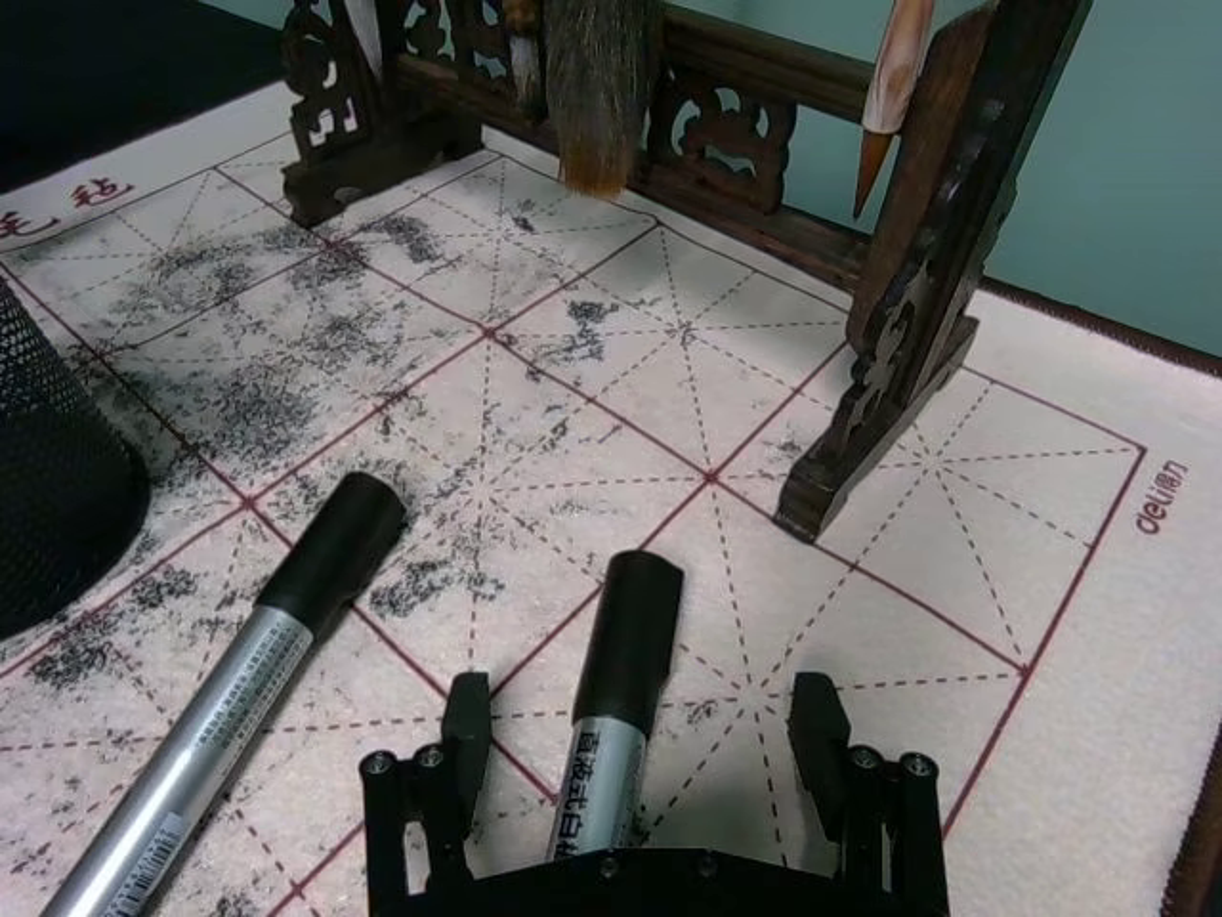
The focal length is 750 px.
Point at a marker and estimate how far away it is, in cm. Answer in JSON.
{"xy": [329, 568], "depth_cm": 19.6}
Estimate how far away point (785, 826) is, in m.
0.17
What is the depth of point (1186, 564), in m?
0.21
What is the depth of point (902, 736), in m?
0.18
